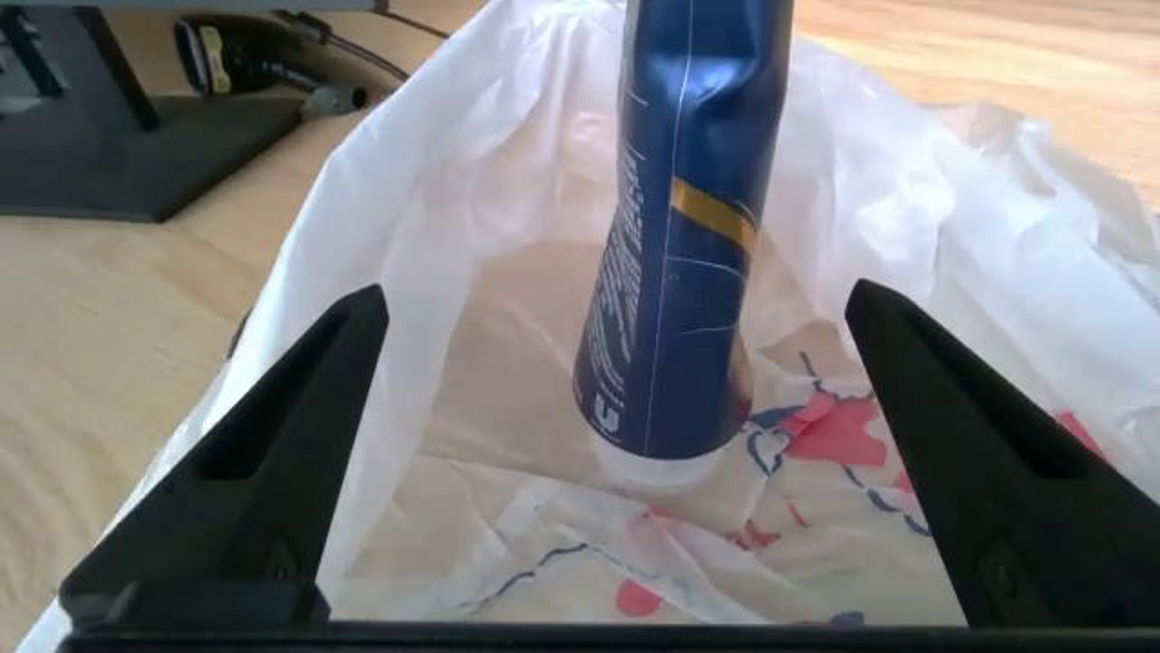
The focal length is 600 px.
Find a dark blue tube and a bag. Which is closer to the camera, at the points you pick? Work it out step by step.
Dark blue tube: at (662, 387), depth ≈ 15.1 cm
Bag: at (932, 200), depth ≈ 20.2 cm
Depths: 15.1 < 20.2
Answer: dark blue tube
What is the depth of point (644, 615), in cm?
17.1
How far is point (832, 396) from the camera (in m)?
0.220
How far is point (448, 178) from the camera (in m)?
0.174
